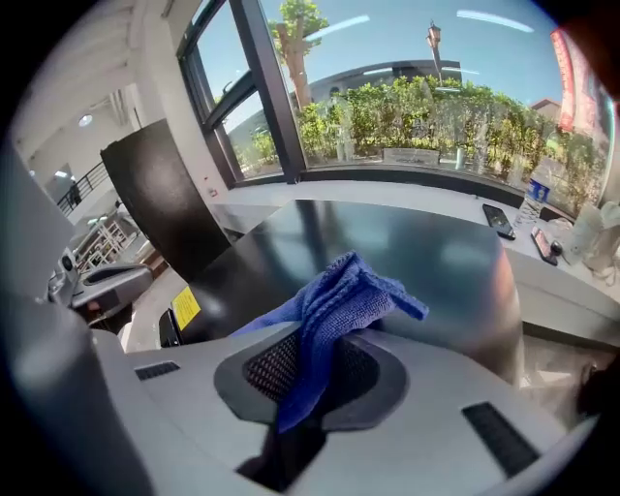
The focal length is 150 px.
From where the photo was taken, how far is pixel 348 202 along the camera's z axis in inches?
11.15

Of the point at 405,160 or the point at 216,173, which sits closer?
the point at 405,160

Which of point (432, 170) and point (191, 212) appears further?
point (191, 212)

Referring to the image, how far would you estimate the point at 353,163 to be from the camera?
0.679 metres

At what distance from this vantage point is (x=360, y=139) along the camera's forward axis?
22.64 inches

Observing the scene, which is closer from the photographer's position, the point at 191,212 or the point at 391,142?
the point at 391,142

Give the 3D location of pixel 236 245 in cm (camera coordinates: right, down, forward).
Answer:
(-14.7, -0.8, 26.2)

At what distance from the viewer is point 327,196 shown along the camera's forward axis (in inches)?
22.92

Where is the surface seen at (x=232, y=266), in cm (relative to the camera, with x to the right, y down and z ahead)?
(-13.1, 2.7, 21.8)

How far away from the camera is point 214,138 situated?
1.046m

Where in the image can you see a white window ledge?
(542, 272)

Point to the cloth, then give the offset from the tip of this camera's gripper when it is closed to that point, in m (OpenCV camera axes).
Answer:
(334,304), offset (0.020, -0.019, -0.019)

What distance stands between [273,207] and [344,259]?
24.37 inches

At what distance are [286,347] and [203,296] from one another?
0.576 ft

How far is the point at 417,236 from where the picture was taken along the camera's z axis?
176mm

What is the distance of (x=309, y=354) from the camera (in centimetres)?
8.6

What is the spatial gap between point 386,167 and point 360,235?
22.32 inches

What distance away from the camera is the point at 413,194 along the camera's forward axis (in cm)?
45.4

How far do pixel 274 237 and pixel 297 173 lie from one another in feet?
2.284
